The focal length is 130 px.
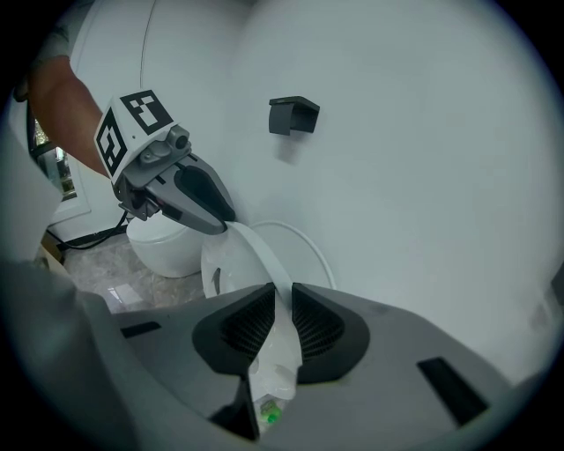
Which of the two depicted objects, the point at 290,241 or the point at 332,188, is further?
the point at 332,188

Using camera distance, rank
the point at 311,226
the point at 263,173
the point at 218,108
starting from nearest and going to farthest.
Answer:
the point at 311,226 < the point at 263,173 < the point at 218,108

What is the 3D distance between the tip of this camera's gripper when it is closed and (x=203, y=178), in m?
0.17

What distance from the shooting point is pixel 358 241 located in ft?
1.45

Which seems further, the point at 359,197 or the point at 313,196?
the point at 313,196

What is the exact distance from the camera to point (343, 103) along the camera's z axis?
1.141 feet

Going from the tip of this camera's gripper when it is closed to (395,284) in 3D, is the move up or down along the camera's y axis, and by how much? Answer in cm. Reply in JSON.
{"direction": "down", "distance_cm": 17.1}

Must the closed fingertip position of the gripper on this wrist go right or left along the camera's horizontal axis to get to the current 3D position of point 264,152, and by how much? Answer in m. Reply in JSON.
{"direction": "left", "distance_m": 0.097}

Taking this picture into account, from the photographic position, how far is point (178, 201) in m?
0.12

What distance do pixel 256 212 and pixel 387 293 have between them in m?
0.83

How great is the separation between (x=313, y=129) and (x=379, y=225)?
0.42m

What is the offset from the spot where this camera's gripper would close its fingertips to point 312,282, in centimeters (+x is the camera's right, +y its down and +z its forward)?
(5.0, 4.1, 8.3)

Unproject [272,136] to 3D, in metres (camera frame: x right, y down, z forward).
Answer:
(-0.056, -0.429, 0.616)

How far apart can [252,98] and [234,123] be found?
0.27 metres

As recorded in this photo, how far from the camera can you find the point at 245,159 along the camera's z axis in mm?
842

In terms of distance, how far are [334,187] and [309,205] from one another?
138 millimetres

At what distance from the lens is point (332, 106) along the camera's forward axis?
37.5 cm

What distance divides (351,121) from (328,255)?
1.696ft

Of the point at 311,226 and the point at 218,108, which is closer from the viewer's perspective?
the point at 311,226

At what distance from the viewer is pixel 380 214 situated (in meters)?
0.37

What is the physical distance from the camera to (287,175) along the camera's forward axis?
0.62 m

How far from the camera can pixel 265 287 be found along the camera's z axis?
0.10 meters

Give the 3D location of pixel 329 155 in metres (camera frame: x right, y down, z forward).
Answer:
(0.166, -0.236, 0.448)

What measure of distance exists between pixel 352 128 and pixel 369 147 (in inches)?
3.46

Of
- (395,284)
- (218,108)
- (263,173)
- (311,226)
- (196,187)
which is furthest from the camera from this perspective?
(218,108)

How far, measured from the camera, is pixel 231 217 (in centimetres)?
18.9

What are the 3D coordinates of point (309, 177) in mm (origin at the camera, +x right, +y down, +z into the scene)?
(108, -176, 534)
